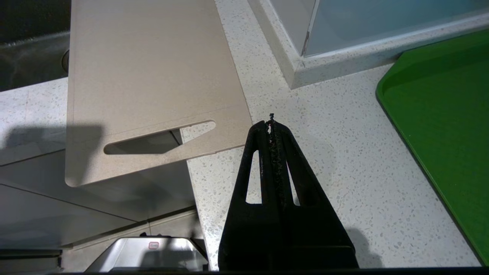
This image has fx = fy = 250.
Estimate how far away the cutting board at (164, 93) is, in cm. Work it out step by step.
Actual size ≈ 24.9 cm
Edge pixels: (68, 93), (242, 93)
Size in pixels = 242 - 68 = 174 px
Distance = focal length × actual size / size in pixels = 250 × 24.9 / 174 = 35.8 cm
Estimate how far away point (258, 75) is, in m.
0.365
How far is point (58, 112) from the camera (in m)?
0.354
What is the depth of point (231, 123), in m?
0.329
